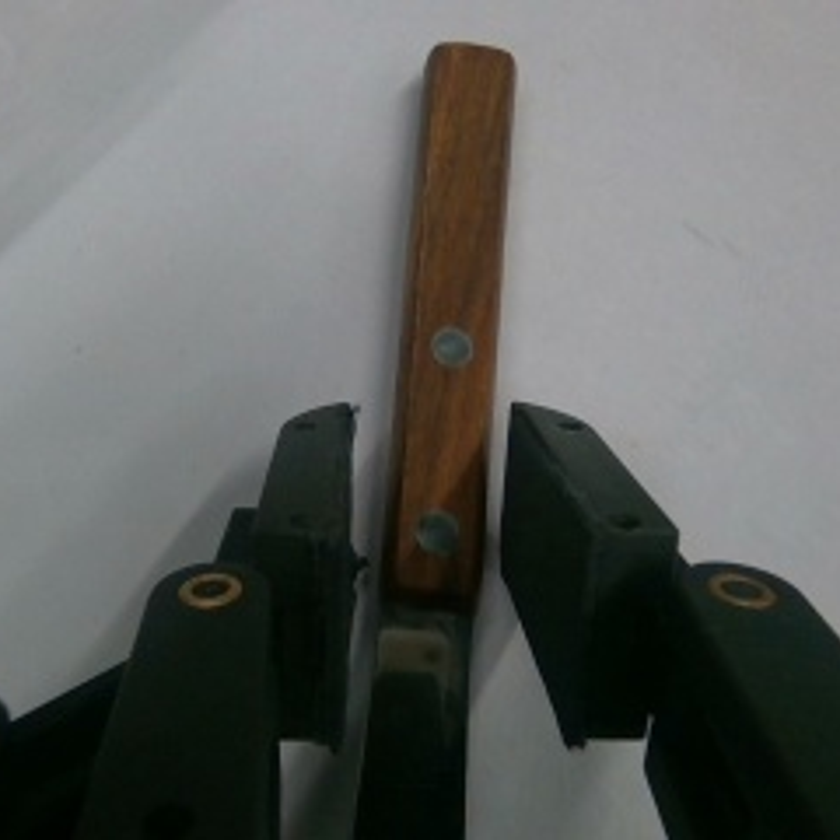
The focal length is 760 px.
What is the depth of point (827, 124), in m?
0.143
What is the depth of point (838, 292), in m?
0.130
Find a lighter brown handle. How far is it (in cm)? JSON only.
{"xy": [456, 253], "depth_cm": 10.3}
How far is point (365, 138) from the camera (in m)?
0.139
